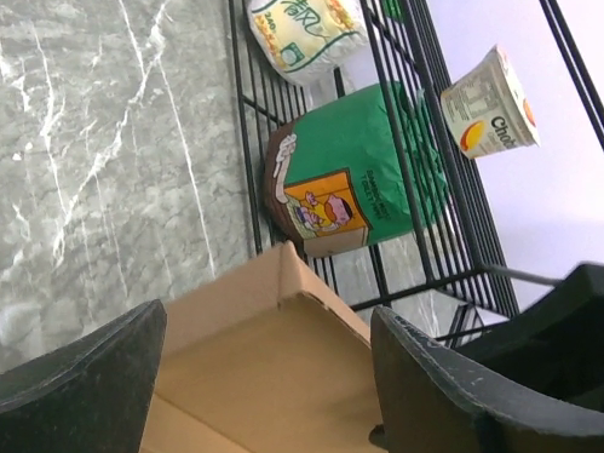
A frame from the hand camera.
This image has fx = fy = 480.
Q: Counting the cup and the paper roll, how many lie further right in the image than the paper roll: none or one?
a) none
b) one
A: b) one
Q: To drop the cup out of the shot soonest, which way should the camera pan, right or left?
a) right
b) left
A: b) left
